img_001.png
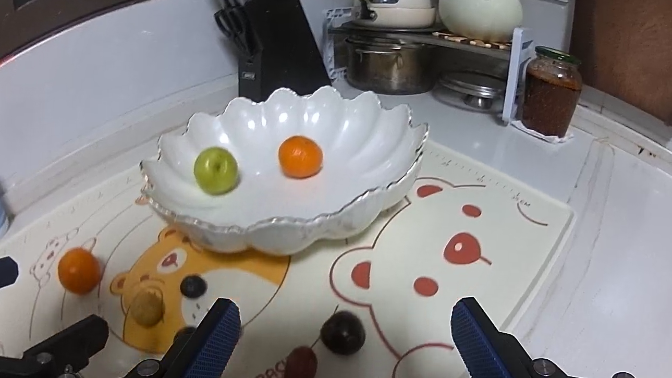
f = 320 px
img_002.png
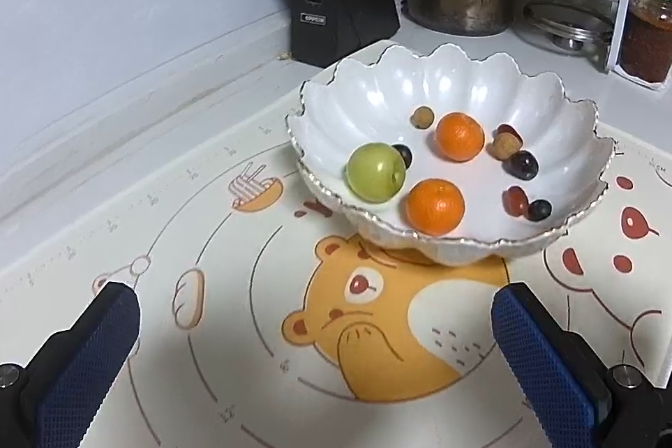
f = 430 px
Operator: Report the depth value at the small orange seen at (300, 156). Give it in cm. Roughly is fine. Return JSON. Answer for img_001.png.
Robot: {"estimate_cm": 33}
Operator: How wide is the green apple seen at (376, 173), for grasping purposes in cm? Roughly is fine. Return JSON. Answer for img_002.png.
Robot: {"estimate_cm": 5}
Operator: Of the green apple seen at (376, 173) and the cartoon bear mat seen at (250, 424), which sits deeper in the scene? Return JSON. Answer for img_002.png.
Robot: {"estimate": "green apple"}
